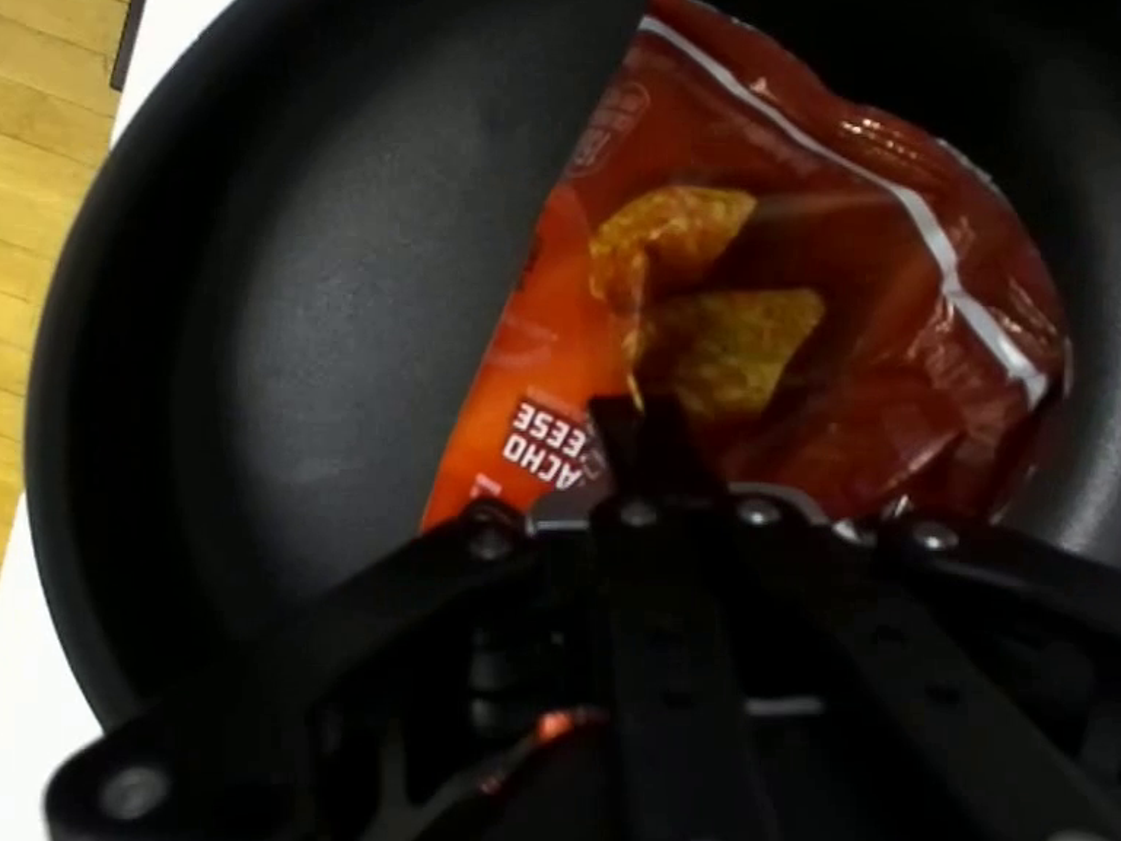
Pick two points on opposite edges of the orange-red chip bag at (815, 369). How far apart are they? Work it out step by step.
Real size ≈ 8.1 cm
Edge pixels: (534, 250), (1028, 460)
Apparent size = √((1028 − 534)² + (460 − 250)²) = 537 px
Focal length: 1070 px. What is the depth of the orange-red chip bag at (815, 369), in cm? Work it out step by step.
Distance = focal length × real size / apparent size = 1070 × 8.1 / 537 = 16.1 cm
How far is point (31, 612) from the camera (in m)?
0.307
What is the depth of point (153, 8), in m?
0.250
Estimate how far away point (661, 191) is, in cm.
17.1
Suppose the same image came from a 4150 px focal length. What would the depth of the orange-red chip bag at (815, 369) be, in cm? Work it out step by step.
Distance = focal length × real size / apparent size = 4150 × 8.1 / 537 = 62.6 cm
